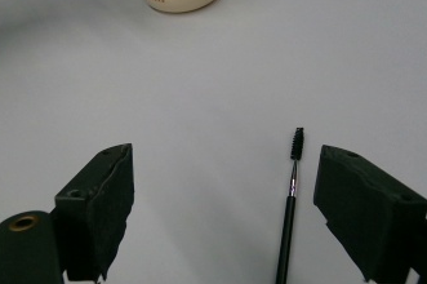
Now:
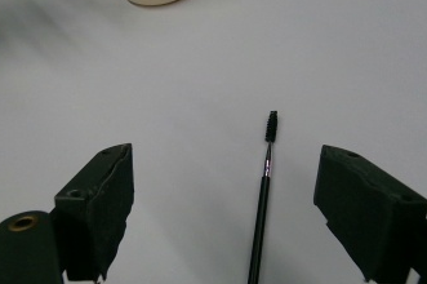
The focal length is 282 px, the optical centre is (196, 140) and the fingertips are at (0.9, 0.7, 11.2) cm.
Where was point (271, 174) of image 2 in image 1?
[297, 194]
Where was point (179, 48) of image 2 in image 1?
[202, 57]
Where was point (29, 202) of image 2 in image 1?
[40, 203]
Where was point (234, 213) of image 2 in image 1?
[247, 224]
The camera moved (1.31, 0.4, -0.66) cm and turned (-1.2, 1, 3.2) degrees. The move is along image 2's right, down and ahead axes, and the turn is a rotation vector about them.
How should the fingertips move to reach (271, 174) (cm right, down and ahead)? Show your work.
Same point in image 1: (297, 194)
Lens distortion: small
With the camera's turn undone = (297, 194) rotated by (1.2, -1, -3.2) degrees = (294, 182)
Parallax in x = 294 - 271 = 23 px
Pixels from centre = 294 - 196 = 98 px
Depth = (focal length · move right - pixels from centre · move ahead) / parallax = (282 · 1.31 - 98 · (-0.66)) / 23 = (369.42 - (-64.68)) / 23 = 434.1 / 23 = 18.9 cm
Right of the camera = (x - centre x) · depth / focal length = (271 - 196) · 18.9 / 282 = 5.0 cm
Down from the camera = (y - centre y) · depth / focal length = (174 - 140) · 18.9 / 282 = 2.3 cm
From the fingertips = (right, down, depth) - fingertips = (5.0, 2.3, 18.9) - (0.9, 0.7, 11.2) = (4.1, 1.6, 7.7) cm
Between the fingers? no
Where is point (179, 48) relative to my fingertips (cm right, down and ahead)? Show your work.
Same point in image 1: (202, 57)
Lens distortion: small
With the camera's turn undone = (202, 57) rotated by (1.2, -1, -3.2) degrees = (192, 50)
Parallax in x = 192 - 179 = 13 px
Pixels from centre = 192 - 196 = -4 px
Depth = (focal length · move right - pixels from centre · move ahead) / parallax = (282 · 1.31 - (-4) · (-0.66)) / 13 = (369.42 - 2.64) / 13 = 366.78 / 13 = 28.2 cm
Right of the camera = (x - centre x) · depth / focal length = (179 - 196) · 28.2 / 282 = -1.7 cm
Down from the camera = (y - centre y) · depth / focal length = (48 - 140) · 28.2 / 282 = -9.2 cm
From the fingertips = (right, down, depth) - fingertips = (-1.7, -9.2, 28.2) - (0.9, 0.7, 11.2) = (-2.6, -9.9, 17.0) cm
Between the fingers? no
